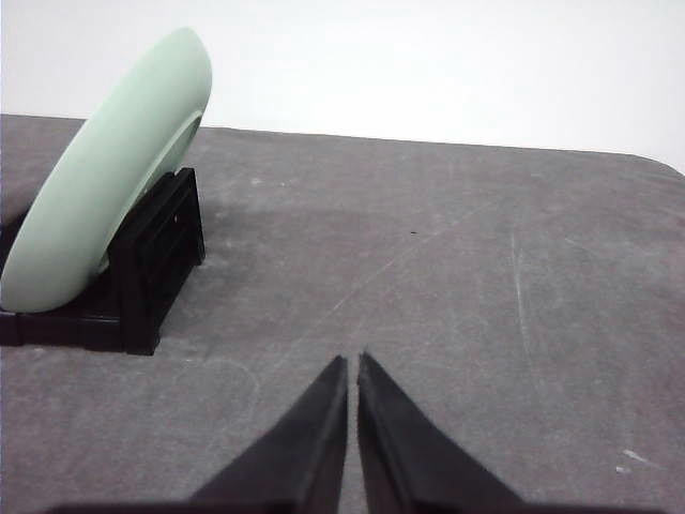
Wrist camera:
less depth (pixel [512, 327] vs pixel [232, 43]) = pixel [512, 327]
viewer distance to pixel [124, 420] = 0.26 m
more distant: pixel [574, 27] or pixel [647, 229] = pixel [574, 27]
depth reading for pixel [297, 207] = 0.49 m
